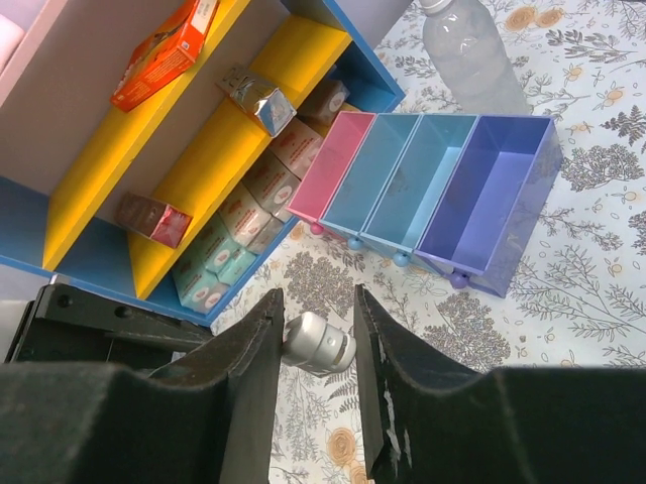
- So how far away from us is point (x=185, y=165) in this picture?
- 67.2 centimeters
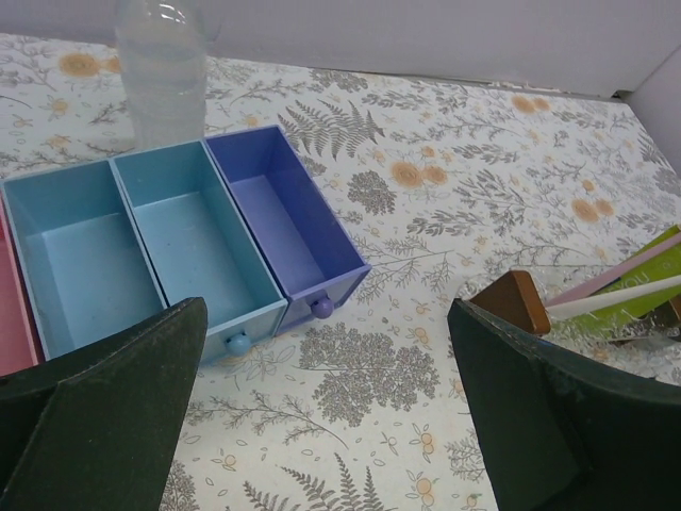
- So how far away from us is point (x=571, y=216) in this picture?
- 55.0 centimeters
